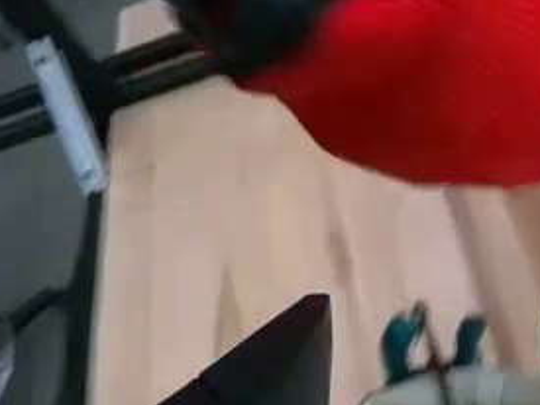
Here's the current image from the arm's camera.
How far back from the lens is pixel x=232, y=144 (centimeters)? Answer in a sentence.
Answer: Pixel x=232, y=144 lies at roughly 64.9 cm from the camera.
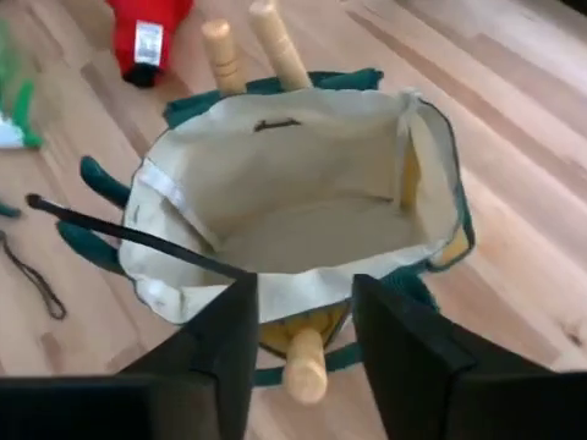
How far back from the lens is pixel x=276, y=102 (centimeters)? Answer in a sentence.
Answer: Pixel x=276, y=102 lies at roughly 24.6 cm from the camera.
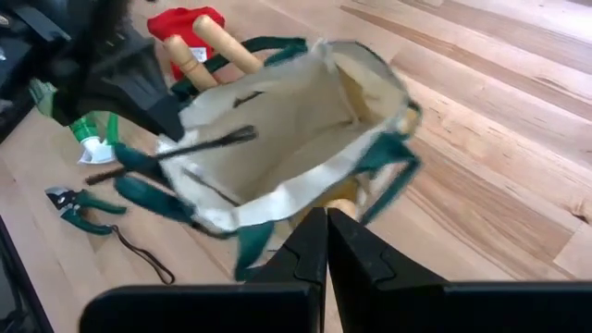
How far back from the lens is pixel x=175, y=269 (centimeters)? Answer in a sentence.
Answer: Pixel x=175, y=269 lies at roughly 37.1 cm from the camera.
